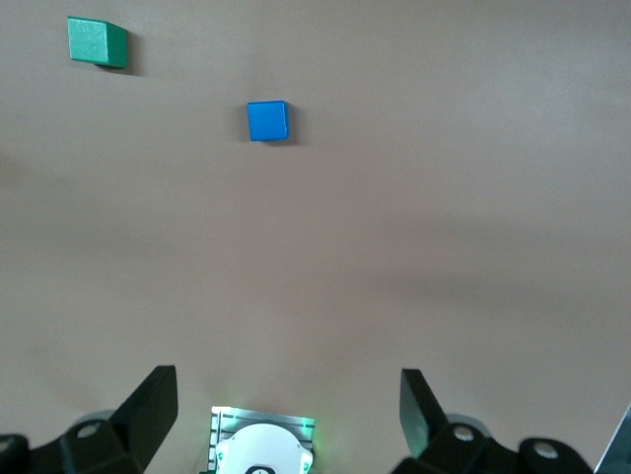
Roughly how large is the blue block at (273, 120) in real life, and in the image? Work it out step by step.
True span ≈ 5.3 cm
Edge pixels: (249, 122), (288, 120)
Span in pixels = √((288 - 249)² + (122 - 120)²) = 39 px
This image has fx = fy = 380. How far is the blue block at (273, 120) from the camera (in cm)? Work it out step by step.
Distance from the camera = focal length · true span / span in pixels = 380 · 5.3 / 39 = 51.6 cm
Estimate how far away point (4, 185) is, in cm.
58.1
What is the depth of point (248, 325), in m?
0.655
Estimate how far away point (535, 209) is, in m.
0.588
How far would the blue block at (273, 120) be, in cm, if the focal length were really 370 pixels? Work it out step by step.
Distance from the camera = focal length · true span / span in pixels = 370 · 5.3 / 39 = 50.3 cm
